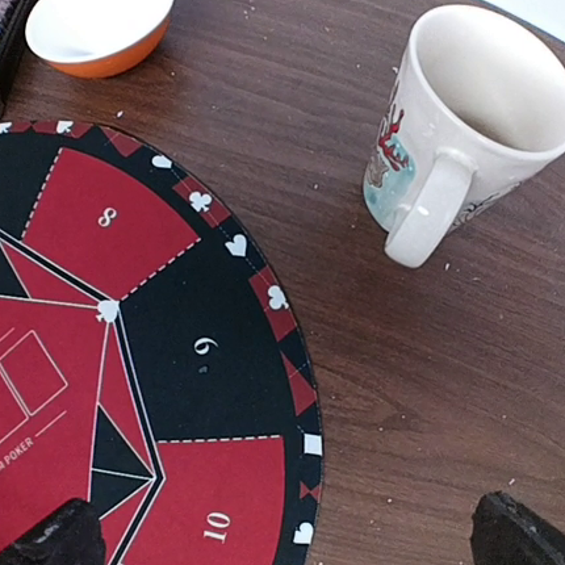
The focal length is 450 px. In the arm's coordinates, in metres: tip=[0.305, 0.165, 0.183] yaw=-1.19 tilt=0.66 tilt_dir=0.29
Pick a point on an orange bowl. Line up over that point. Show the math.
Orange bowl: at (95, 26)
Spot straight below the gripper: (267, 451)
Error right in the image: about -0.143 m
Error up in the image: about 0.319 m
Image right, in the arm's axes = (cos(yaw), sin(yaw)) = (cos(-1.19), sin(-1.19)) = (0.372, -0.928)
Image up, in the arm's axes = (-sin(yaw), cos(yaw)) = (0.928, 0.372)
Move = error right * image right + error up * image up = -0.143 * (0.372, -0.928) + 0.319 * (0.928, 0.372) = (0.243, 0.251) m
Goal = tip + move = (0.305, 0.165) + (0.243, 0.251) = (0.548, 0.416) m
Length of the move = sqrt(0.243^2 + 0.251^2) = 0.349 m
Already lined up (within 0.02 m)? 0.349 >= 0.02, so no
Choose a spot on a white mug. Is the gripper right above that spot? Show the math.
White mug: at (482, 105)
Spot straight below the gripper: (267, 451)
Error right in the image: about 0.130 m
Error up in the image: about 0.196 m
Image right, in the arm's axes = (cos(yaw), sin(yaw)) = (cos(-1.19), sin(-1.19)) = (0.372, -0.928)
Image up, in the arm's axes = (-sin(yaw), cos(yaw)) = (0.928, 0.372)
Move = error right * image right + error up * image up = 0.130 * (0.372, -0.928) + 0.196 * (0.928, 0.372) = (0.230, -0.048) m
Goal = tip + move = (0.305, 0.165) + (0.230, -0.048) = (0.535, 0.117) m
Length of the move = sqrt(0.230^2 + (-0.048)^2) = 0.235 m
Lined up (within 0.02 m)? 0.235 >= 0.02, so no
